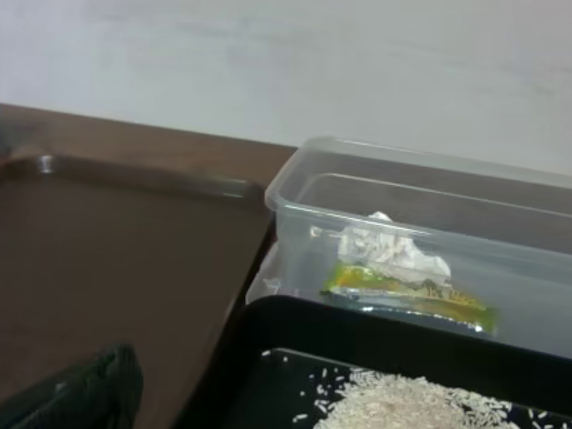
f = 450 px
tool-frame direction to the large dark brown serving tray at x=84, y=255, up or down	Down
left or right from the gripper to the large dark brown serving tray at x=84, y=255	Left
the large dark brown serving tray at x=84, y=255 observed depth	37.8 centimetres
